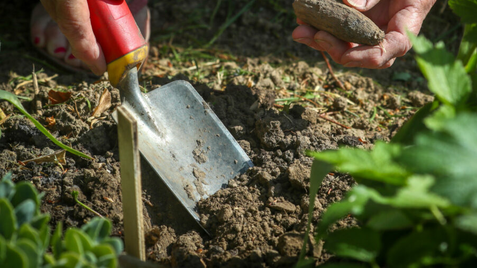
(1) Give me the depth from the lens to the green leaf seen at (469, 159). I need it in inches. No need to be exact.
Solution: 16 inches from the camera.
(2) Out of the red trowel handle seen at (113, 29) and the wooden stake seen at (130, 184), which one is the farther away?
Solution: The red trowel handle is more distant.
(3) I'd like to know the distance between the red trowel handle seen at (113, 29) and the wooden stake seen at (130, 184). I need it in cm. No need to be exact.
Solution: Straight line: 23 centimetres.
